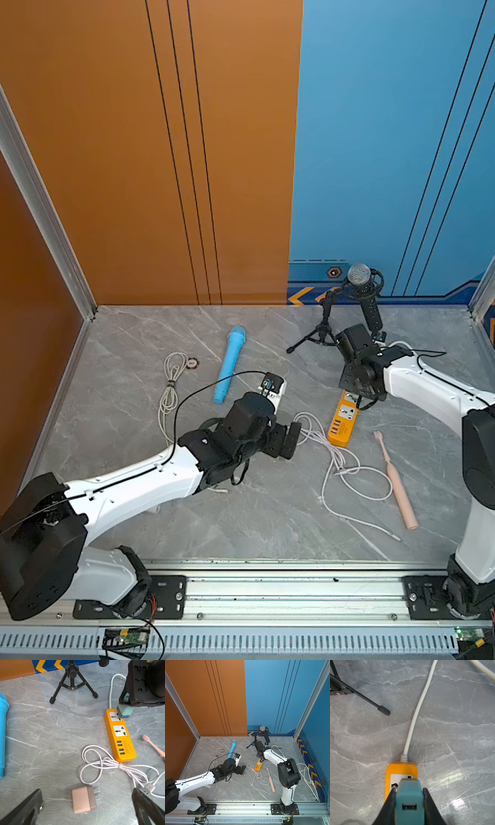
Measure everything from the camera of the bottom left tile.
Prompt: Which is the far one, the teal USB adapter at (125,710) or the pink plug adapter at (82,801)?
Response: The teal USB adapter

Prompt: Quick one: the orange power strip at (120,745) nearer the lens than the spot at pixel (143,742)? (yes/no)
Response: Yes

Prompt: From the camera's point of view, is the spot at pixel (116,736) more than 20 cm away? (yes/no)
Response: Yes

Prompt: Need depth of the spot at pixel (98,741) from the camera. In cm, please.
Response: Roughly 27.6 cm

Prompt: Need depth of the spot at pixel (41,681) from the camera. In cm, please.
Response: Roughly 37.8 cm

